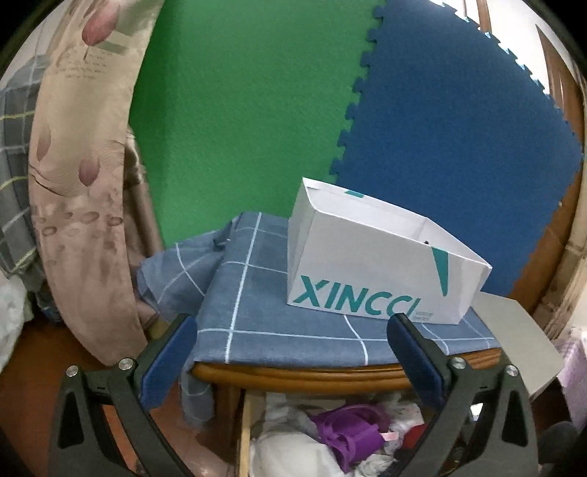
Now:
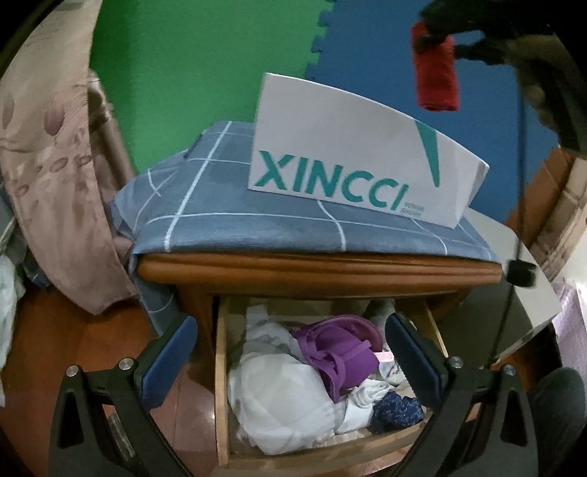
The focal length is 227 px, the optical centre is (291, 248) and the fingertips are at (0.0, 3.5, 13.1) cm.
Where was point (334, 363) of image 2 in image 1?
[346, 442]
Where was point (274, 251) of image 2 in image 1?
[311, 367]
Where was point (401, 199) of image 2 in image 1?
[413, 310]
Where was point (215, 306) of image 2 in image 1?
[242, 393]
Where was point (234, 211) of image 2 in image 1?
[279, 331]
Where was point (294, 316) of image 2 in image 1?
[311, 400]
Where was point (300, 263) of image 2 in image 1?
[330, 375]
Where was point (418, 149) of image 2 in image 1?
[432, 270]
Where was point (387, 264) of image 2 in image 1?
[398, 370]
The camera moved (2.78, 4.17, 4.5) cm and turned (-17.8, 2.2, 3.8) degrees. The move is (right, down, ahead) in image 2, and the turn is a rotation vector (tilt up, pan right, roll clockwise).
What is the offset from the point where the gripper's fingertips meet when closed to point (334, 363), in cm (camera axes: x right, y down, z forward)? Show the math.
In image 1: (346, 442)
Lens distortion: too large to triangulate
Depth ≈ 23.4 cm
Right of the camera ≈ 4.9 cm
Down from the camera ≈ 13.2 cm
From the fingertips = (right, down, depth) − fingertips = (4.9, 13.2, 23.4) − (0.0, 3.5, 13.1) = (4.9, 9.7, 10.3) cm
Between the fingers? no
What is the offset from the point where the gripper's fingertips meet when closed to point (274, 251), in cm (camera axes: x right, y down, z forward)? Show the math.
In image 1: (311, 367)
Lens distortion: too large to triangulate
Depth ≈ 15.8 cm
Right of the camera = (x − centre x) × depth ÷ focal length = (274 − 291) × 15.8 ÷ 227 = -1.2 cm
Down from the camera = (y − centre y) × depth ÷ focal length = (251 − 248) × 15.8 ÷ 227 = 0.2 cm
From the fingertips = (right, down, depth) − fingertips = (-1.2, 0.2, 15.8) − (0.0, 3.5, 13.1) = (-1.2, -3.3, 2.7) cm
Between the fingers? no
